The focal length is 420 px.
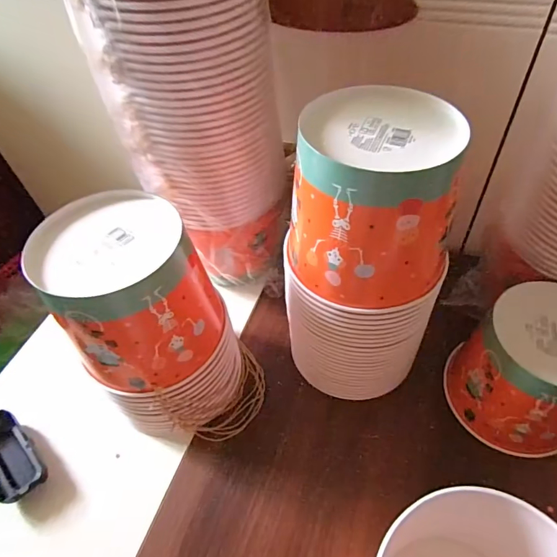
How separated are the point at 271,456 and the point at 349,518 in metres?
0.108

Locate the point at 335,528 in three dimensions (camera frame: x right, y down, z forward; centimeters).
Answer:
(6.0, 26.2, 41.6)

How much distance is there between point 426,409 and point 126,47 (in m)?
0.489

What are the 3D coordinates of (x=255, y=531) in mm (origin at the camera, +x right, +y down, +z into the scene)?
(-24, 265, 422)

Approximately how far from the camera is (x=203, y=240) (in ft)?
1.771

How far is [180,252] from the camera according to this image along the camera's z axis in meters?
0.374

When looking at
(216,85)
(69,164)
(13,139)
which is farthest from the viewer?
(69,164)

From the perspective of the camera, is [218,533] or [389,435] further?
[389,435]

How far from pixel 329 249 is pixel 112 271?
18.3cm

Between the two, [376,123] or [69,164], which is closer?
[376,123]

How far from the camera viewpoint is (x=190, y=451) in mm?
477

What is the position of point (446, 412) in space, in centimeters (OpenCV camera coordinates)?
(20.8, 16.7, 49.2)

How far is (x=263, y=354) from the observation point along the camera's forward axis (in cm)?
56.6

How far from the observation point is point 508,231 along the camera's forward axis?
1.601 ft

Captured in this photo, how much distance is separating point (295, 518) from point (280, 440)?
0.287 feet

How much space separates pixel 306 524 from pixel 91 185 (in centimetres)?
104.8

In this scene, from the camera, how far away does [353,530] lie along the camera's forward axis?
414 millimetres

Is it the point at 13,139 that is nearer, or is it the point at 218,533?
the point at 218,533

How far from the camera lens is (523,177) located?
18.14 inches

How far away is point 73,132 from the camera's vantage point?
1.098 metres

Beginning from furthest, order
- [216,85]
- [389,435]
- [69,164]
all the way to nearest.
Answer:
1. [69,164]
2. [389,435]
3. [216,85]

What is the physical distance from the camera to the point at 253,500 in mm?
442

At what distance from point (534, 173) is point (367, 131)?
23.2 centimetres
